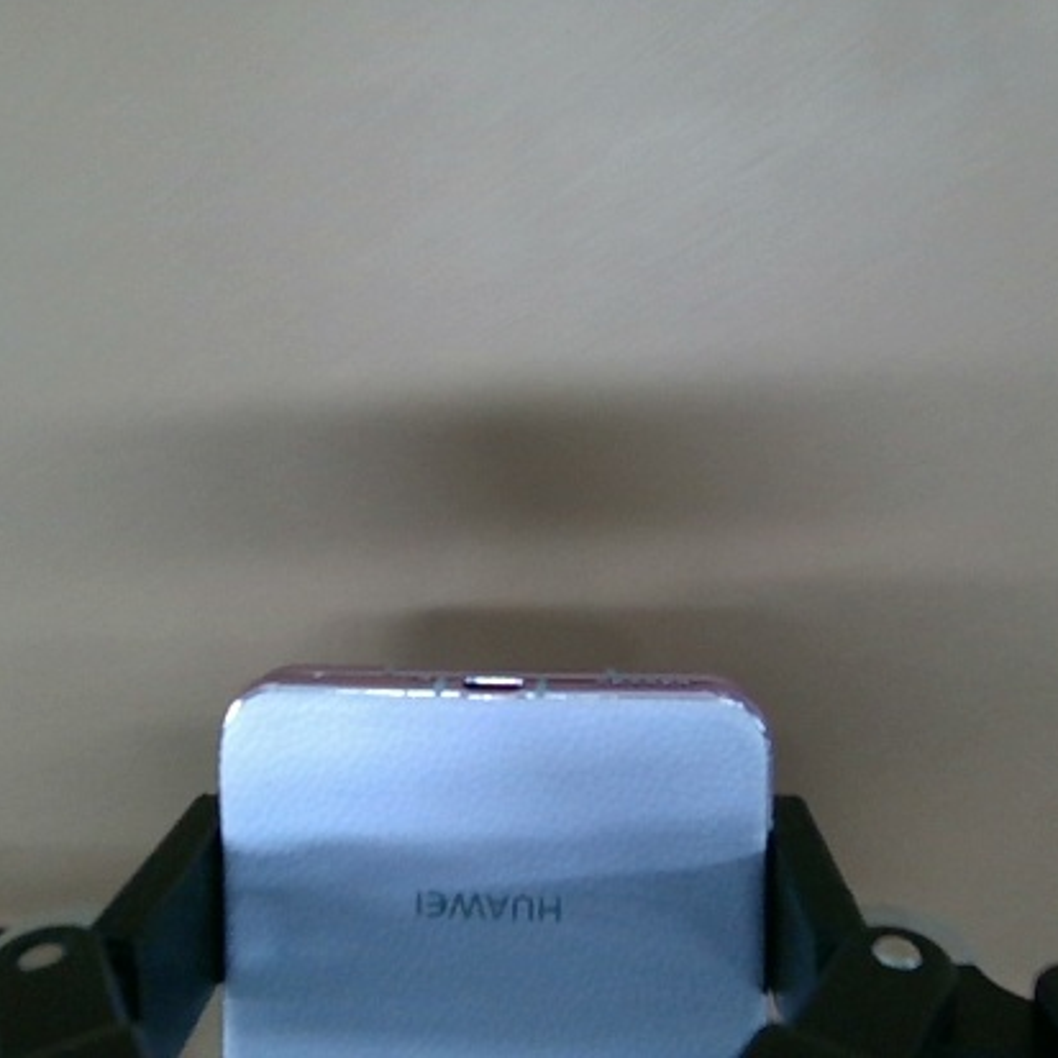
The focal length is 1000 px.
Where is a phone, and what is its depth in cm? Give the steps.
Position in the image: (482, 864)
Edges: (226, 862), (764, 862)
Apparent size = 764 - 226 = 538 px
Real size ≈ 7.1 cm
Depth = focal length * real size / apparent size = 1000 * 7.1 / 538 = 13.2 cm
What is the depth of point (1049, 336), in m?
0.190
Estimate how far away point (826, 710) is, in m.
0.204
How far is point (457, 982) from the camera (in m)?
0.130
